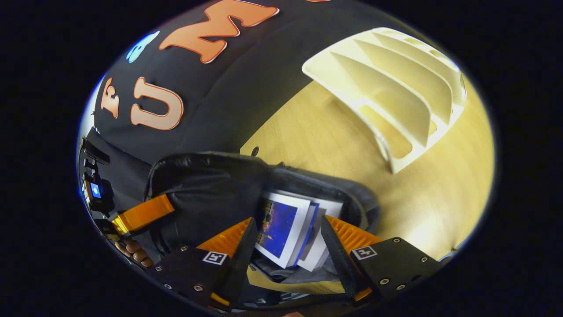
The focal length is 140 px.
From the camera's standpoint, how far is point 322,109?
39.7 centimetres

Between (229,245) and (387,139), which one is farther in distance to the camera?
(387,139)

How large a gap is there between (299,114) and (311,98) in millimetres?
87

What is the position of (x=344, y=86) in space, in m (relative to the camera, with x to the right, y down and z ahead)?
(0.142, -0.193, 0.254)

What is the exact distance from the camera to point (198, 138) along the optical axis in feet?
1.996

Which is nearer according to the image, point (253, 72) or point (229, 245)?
point (229, 245)

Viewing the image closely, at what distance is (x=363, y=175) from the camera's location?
0.784 ft

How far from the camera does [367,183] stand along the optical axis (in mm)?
228

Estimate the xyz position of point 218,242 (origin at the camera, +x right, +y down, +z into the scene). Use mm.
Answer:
(-50, 72, 86)

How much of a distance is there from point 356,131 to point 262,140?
407 mm

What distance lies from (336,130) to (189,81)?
0.538 metres

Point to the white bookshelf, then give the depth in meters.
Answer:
(395, 105), 0.199 meters

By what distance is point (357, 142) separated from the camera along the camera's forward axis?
0.273 m

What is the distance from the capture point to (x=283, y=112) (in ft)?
1.875

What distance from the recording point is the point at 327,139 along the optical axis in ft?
1.108

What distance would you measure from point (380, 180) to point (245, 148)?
0.627 metres

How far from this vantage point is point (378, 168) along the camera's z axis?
0.726 ft

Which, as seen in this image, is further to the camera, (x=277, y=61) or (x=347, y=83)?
(x=277, y=61)
